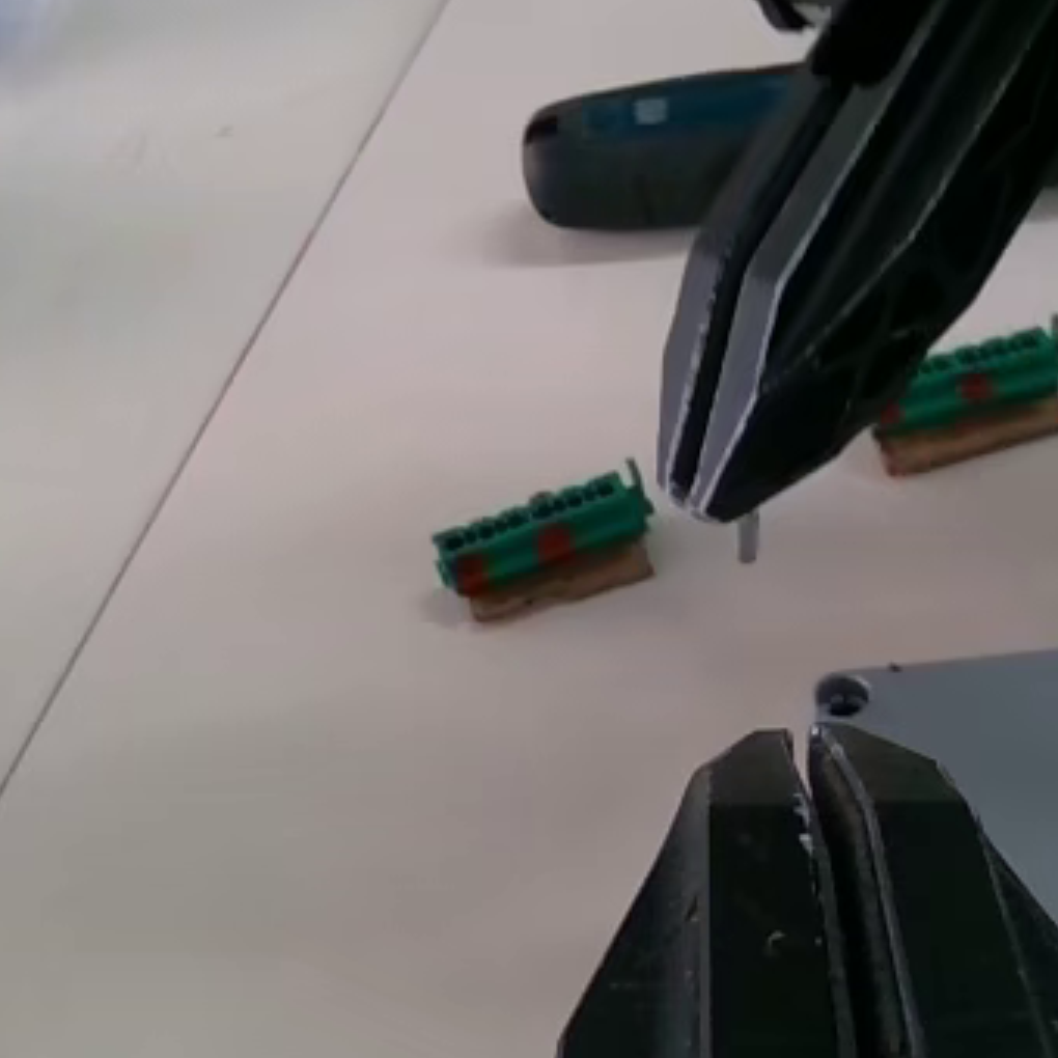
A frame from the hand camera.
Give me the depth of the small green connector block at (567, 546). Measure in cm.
27.2 cm
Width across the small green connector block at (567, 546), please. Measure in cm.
2.3 cm
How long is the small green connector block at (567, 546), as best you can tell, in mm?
49 mm
